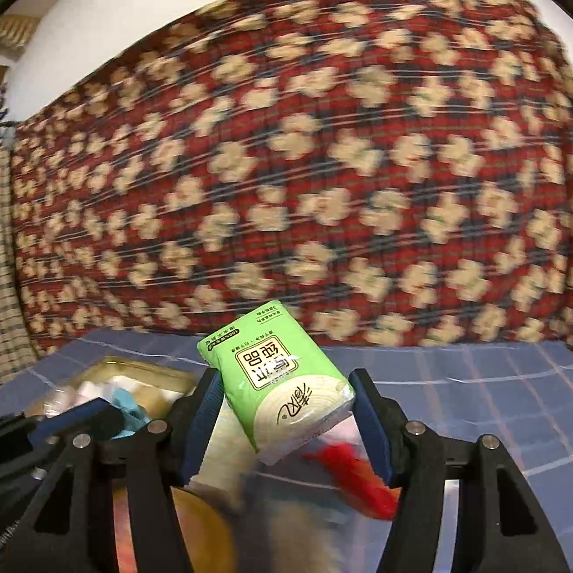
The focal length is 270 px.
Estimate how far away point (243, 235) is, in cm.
44.1
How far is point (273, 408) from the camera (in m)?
0.103
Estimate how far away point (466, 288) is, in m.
0.392
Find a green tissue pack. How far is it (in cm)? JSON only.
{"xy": [287, 395], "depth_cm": 10.6}
